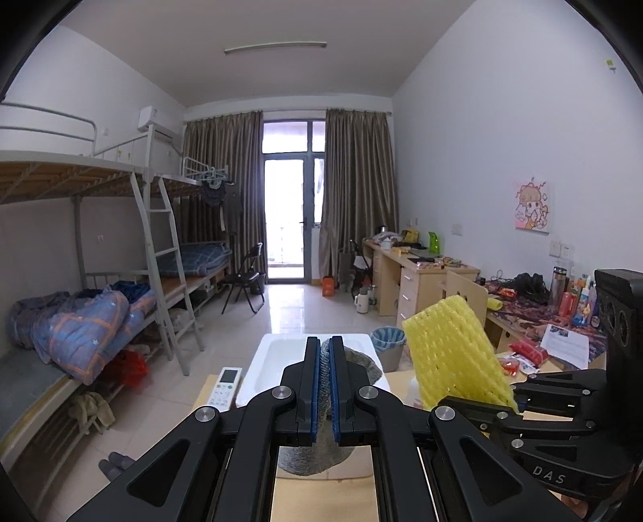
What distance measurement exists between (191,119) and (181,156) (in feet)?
2.323

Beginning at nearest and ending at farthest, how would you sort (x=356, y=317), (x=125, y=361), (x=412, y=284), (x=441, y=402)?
1. (x=441, y=402)
2. (x=125, y=361)
3. (x=412, y=284)
4. (x=356, y=317)

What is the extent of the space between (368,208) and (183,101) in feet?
11.554

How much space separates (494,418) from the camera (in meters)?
0.100

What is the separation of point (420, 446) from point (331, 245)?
3.576m

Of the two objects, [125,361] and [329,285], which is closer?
[125,361]

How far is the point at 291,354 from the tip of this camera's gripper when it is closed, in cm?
27.5

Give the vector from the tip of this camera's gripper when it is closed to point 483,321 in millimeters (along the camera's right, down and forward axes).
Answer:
(665, 140, 736)

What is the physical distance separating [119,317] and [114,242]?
1.635m

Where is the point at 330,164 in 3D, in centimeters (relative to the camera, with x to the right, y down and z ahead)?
(9.8, -168.5, 335.7)

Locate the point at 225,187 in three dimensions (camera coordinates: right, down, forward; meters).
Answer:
(-1.169, -1.097, 2.642)

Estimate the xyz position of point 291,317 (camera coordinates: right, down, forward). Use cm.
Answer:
(-34.2, 41.4, 266.2)

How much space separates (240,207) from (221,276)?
1052 mm

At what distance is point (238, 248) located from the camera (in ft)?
11.614

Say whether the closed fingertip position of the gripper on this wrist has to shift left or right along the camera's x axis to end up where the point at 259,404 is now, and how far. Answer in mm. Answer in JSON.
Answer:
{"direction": "left", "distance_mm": 20}

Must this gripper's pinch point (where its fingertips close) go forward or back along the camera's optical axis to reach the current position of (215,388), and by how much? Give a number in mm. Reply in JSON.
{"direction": "forward", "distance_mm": 312}

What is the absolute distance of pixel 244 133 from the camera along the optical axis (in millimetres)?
3152

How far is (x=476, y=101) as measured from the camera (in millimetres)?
1316

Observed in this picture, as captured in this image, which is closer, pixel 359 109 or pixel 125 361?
pixel 125 361

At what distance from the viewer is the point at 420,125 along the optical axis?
2398mm

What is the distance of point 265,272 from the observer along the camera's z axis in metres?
3.730

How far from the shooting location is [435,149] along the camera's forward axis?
2187mm

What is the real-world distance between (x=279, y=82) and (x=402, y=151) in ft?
6.838

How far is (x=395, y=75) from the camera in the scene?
95.48 inches

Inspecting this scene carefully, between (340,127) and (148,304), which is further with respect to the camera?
(340,127)

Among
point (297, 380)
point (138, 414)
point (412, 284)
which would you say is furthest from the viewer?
point (412, 284)

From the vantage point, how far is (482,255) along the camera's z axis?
1.639m
